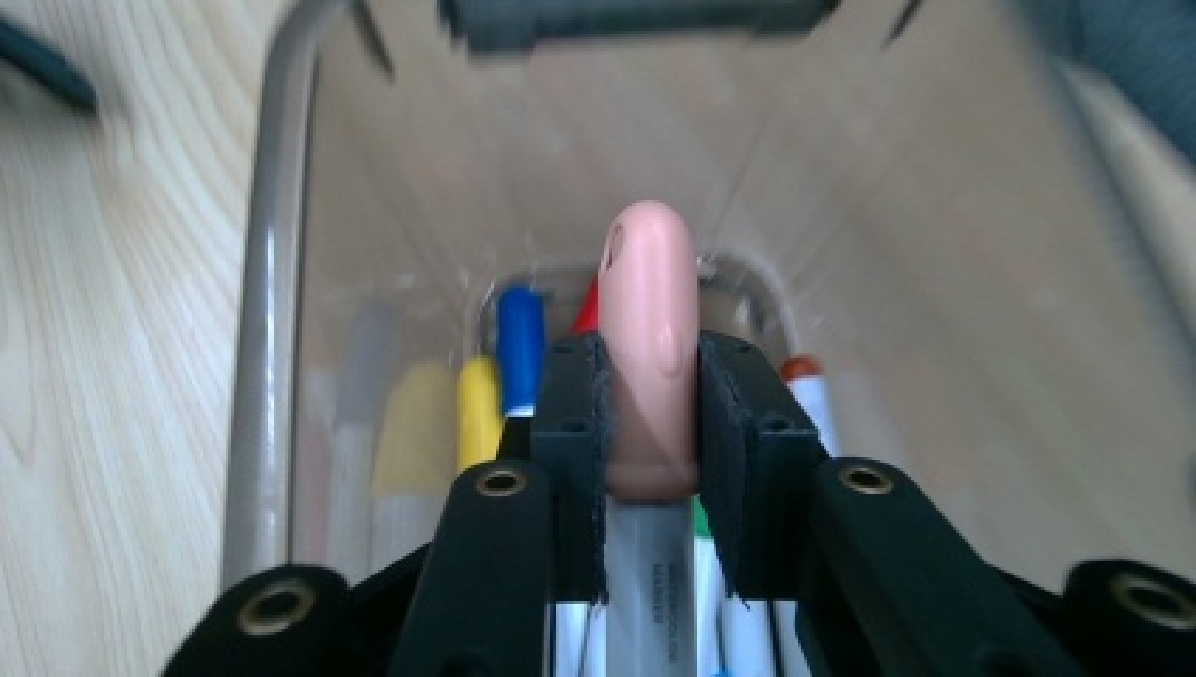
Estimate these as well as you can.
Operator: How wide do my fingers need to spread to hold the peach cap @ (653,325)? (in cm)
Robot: 1.5 centimeters, roughly.
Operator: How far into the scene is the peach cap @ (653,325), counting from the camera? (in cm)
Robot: About 10.3 centimeters.
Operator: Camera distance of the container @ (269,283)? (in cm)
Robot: Approximately 10.3 centimeters.
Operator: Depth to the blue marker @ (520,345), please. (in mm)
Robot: The depth is 204 millimeters.
